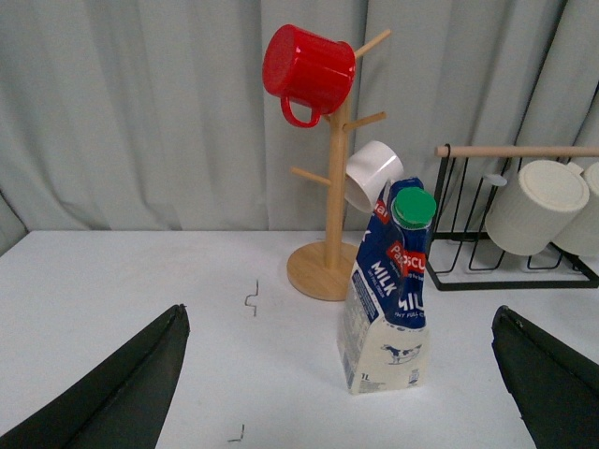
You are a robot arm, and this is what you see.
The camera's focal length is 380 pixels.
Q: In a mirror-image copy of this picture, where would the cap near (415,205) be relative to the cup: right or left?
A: Left
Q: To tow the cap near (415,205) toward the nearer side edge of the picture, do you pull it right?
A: Yes
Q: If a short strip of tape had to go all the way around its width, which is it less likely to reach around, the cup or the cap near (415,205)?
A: The cup
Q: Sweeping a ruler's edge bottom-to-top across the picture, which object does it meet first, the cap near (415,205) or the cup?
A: The cap
